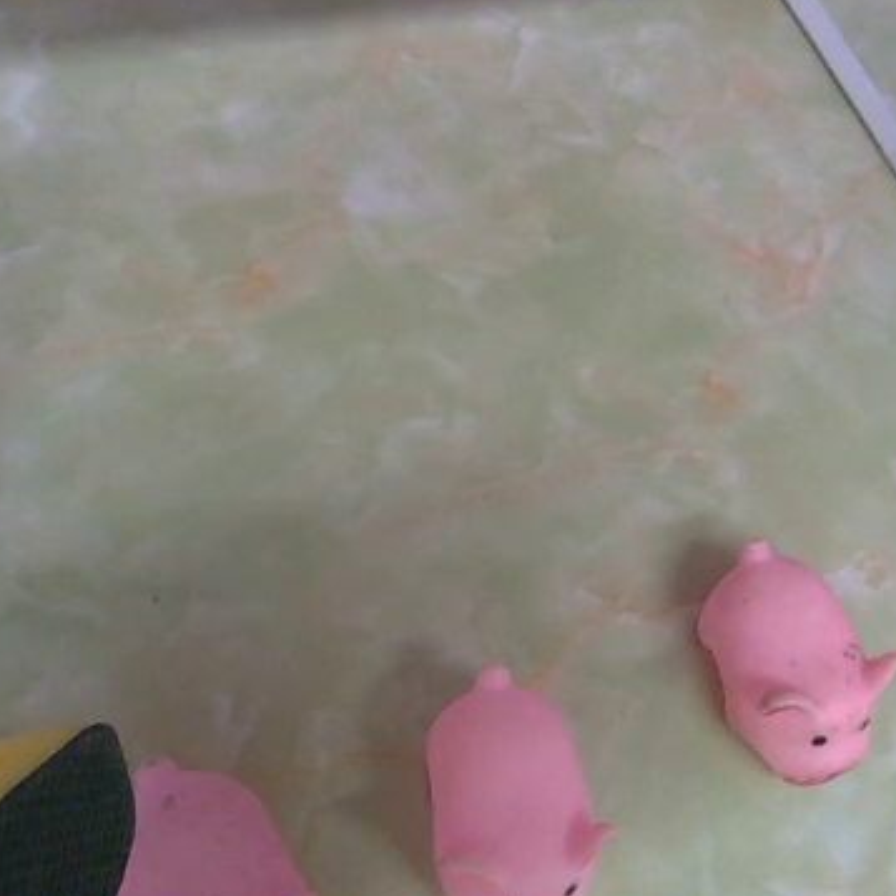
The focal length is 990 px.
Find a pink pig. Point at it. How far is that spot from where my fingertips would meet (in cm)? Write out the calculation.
Where the fingertips would meet: pixel (533, 716), depth ≈ 9.5 cm
Pink pig: pixel (518, 837), depth ≈ 17.5 cm
Forward = object depth - fingertip depth = 17.5 - 9.5 = 8.0 cm
Right of the fingertips ≈ -0.2 cm
Down from the fingertips ≈ 4.6 cm
Straight-line distance = √(forward² + right² + down²) = √(8.0² + (-0.2)² + 4.6²) = 9.2 cm
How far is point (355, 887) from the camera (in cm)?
18.9
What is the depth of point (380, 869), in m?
0.191
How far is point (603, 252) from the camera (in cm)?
27.6
